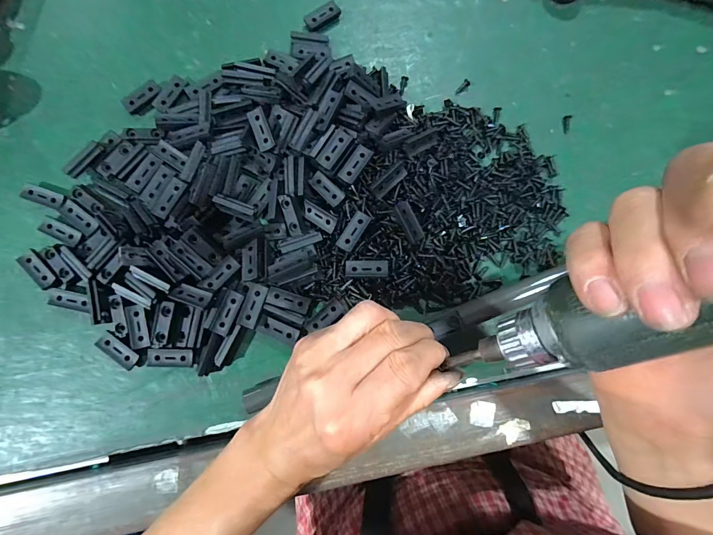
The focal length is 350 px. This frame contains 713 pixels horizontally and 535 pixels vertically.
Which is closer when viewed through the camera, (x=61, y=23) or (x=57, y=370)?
(x=57, y=370)

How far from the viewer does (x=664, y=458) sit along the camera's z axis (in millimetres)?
174

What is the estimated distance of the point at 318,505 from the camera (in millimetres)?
419

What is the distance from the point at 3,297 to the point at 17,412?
0.093m

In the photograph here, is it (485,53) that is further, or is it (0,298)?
(485,53)

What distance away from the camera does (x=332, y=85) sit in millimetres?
298

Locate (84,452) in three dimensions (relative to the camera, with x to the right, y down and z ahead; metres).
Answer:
(-0.210, 0.143, 0.271)

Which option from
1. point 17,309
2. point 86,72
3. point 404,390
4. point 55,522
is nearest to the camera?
point 404,390

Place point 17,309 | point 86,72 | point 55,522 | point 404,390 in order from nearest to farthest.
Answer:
point 404,390 < point 55,522 < point 17,309 < point 86,72

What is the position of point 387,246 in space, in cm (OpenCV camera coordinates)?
(2.7, -1.8, 30.0)

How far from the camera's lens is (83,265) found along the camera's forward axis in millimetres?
280

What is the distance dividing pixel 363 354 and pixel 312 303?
11.7cm

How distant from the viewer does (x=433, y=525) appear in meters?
0.333

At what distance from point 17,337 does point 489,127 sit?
444 millimetres

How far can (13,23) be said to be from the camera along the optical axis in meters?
0.323

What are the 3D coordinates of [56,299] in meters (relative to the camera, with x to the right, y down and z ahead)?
(-0.240, 0.025, 0.280)

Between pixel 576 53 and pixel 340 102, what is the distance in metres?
0.259

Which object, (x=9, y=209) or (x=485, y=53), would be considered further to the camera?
(x=485, y=53)

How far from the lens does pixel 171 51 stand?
1.064 feet

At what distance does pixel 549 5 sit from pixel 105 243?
1.573 ft

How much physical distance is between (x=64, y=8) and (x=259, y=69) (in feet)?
0.643

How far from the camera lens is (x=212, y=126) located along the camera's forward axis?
0.974 ft

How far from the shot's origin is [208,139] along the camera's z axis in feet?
0.975
